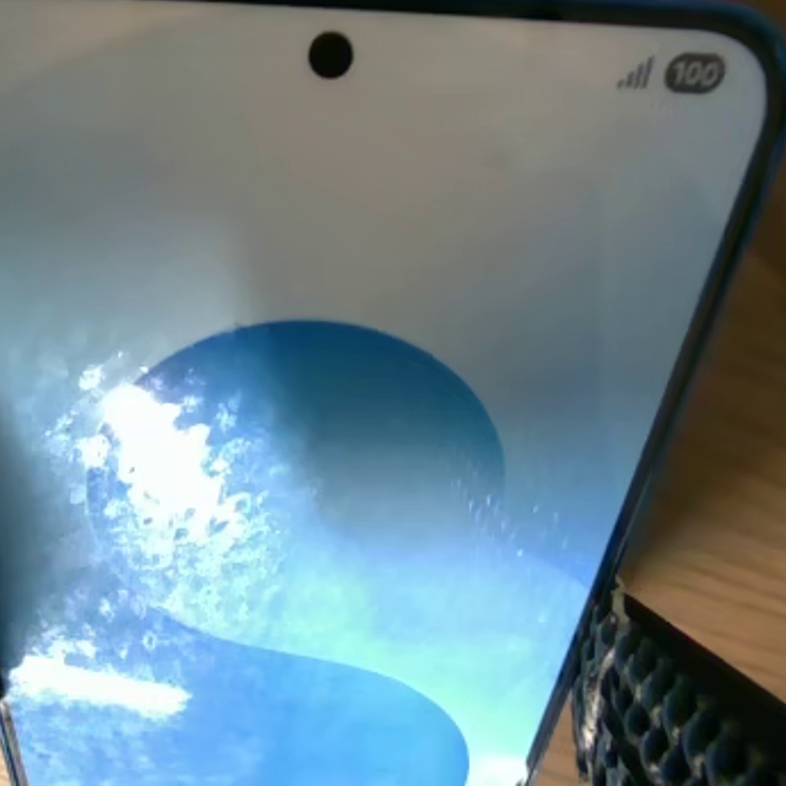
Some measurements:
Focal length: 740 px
Question: which direction should the robot hand go, and how much, to face the phone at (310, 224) straight on
Reply in plain English.
Answer: Adjust 3mm right and 55mm up.

